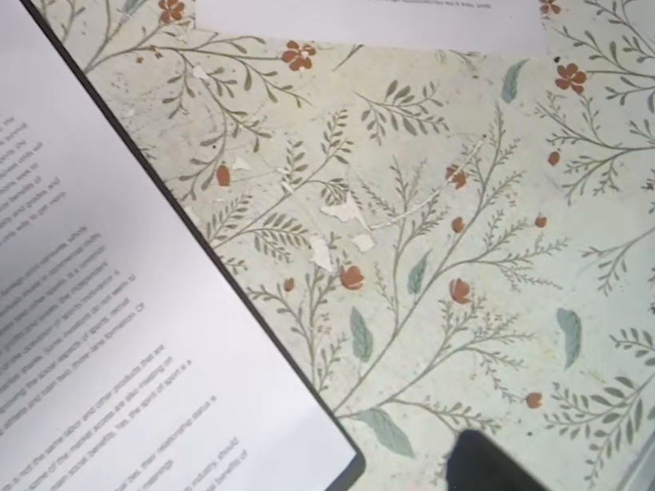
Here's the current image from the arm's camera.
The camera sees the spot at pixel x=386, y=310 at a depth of 30cm.
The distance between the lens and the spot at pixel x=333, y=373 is 28cm.
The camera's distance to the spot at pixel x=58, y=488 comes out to 23cm.
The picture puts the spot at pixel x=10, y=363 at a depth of 22cm.
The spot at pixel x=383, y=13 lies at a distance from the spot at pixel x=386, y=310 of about 16cm.
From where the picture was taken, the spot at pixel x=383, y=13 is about 32cm away.
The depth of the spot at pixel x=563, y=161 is 35cm.
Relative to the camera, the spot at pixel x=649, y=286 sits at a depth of 35cm.
